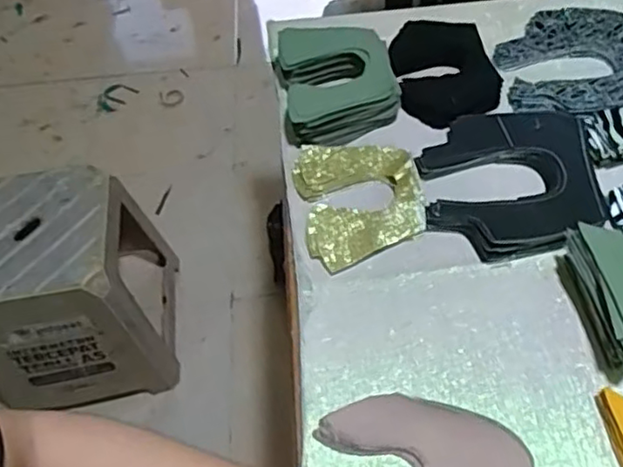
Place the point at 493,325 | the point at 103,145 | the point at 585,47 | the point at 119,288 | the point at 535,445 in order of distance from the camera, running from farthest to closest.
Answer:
the point at 103,145
the point at 119,288
the point at 585,47
the point at 493,325
the point at 535,445

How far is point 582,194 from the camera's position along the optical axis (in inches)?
26.43

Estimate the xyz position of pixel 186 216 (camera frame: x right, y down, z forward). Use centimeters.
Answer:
(-31.5, -4.5, 167.2)

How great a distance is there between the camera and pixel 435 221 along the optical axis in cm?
68.7

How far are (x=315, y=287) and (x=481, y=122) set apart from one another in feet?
0.90

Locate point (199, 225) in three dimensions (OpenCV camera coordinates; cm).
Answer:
(-27.9, -2.3, 165.2)

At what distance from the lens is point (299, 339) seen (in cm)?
63.8

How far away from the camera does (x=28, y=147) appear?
1778 millimetres

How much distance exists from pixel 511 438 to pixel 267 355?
899mm

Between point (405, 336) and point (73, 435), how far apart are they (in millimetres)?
327

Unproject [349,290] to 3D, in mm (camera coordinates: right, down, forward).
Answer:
(40, 57, 663)

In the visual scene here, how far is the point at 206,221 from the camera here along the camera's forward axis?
5.444 feet

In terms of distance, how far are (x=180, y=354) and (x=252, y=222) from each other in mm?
373

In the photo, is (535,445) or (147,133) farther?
(147,133)

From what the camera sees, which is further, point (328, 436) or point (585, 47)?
point (585, 47)

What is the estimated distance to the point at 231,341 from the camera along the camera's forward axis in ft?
4.71

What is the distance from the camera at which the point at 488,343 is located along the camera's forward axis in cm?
61.5

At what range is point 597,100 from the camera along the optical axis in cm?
74.1

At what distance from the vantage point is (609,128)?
69.2 centimetres

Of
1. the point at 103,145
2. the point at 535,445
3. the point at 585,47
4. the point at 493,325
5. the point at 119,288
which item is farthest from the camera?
the point at 103,145

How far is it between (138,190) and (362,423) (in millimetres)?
1287

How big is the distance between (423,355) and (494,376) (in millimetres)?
67
